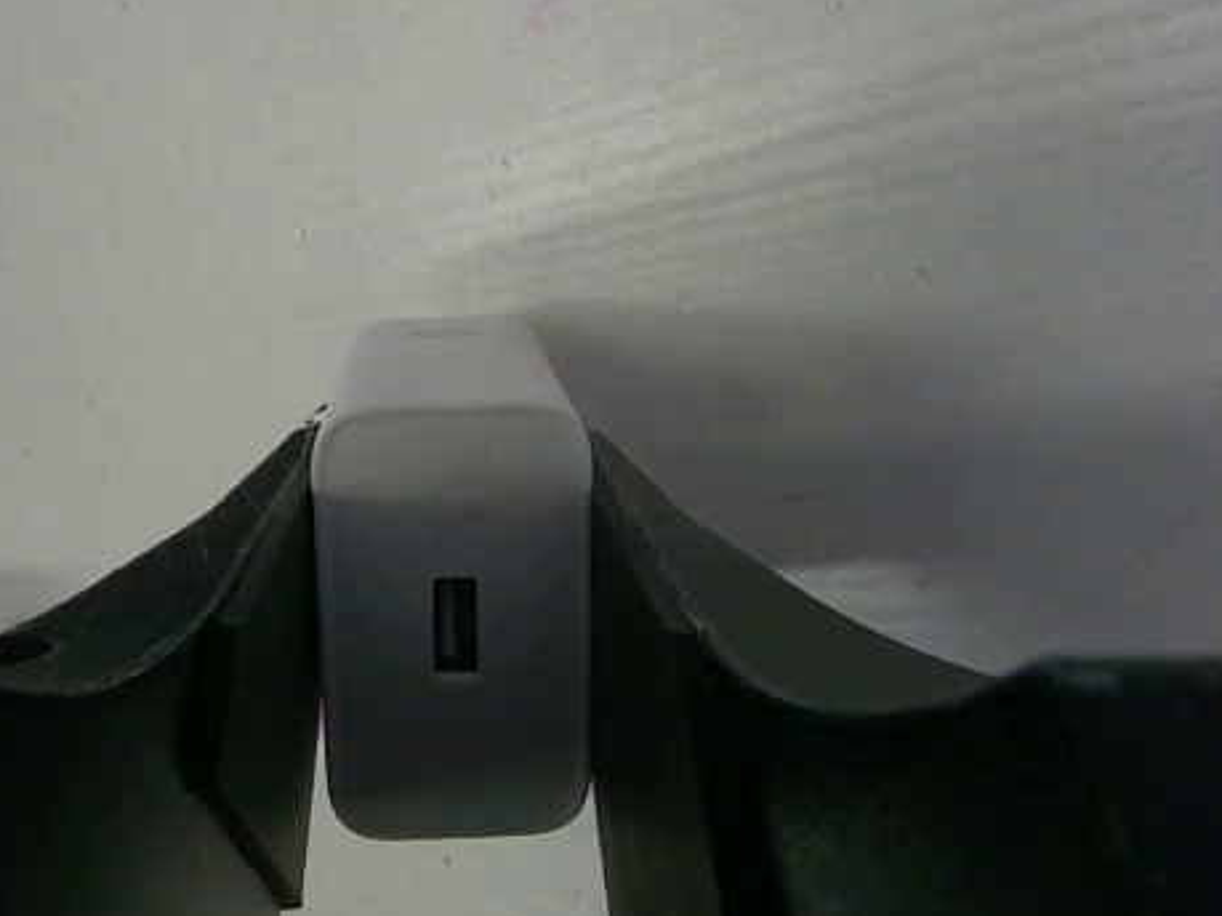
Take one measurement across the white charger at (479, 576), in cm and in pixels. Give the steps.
Actual size ≈ 2.9 cm
Endpoints: (320, 582), (587, 573)
Apparent size = √((587 − 320)² + (582 − 573)²) = 267 px
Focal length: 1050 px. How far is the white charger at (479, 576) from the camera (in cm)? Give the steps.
Depth = focal length × actual size ÷ apparent size = 1050 × 2.9 ÷ 267 = 11.4 cm
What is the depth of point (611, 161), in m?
0.16
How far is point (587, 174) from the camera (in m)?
0.16
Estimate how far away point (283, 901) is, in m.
0.11
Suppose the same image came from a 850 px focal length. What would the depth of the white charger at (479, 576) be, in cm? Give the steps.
Depth = focal length × actual size ÷ apparent size = 850 × 2.9 ÷ 267 = 9.2 cm
